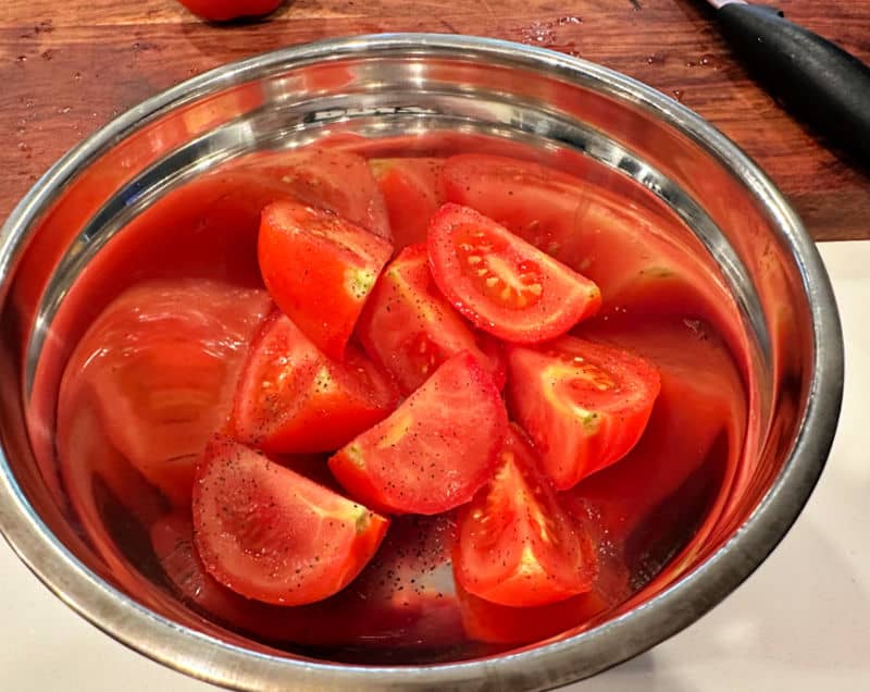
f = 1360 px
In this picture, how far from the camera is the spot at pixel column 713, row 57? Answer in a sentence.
The z-distance from the camera to the spot at pixel column 713, row 57 is 52.9cm.

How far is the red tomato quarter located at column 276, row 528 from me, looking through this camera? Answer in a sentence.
The red tomato quarter located at column 276, row 528 is at a depth of 36.5cm.

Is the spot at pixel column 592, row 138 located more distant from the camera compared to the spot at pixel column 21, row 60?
No.

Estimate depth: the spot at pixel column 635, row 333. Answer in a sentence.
Judging by eye, the spot at pixel column 635, row 333 is 41.2cm from the camera.

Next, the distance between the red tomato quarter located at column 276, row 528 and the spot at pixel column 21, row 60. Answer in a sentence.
The distance of the red tomato quarter located at column 276, row 528 from the spot at pixel column 21, row 60 is about 25.5cm.

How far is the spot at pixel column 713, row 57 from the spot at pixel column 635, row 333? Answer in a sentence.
The Euclidean distance from the spot at pixel column 713, row 57 to the spot at pixel column 635, row 333 measures 16.7cm.

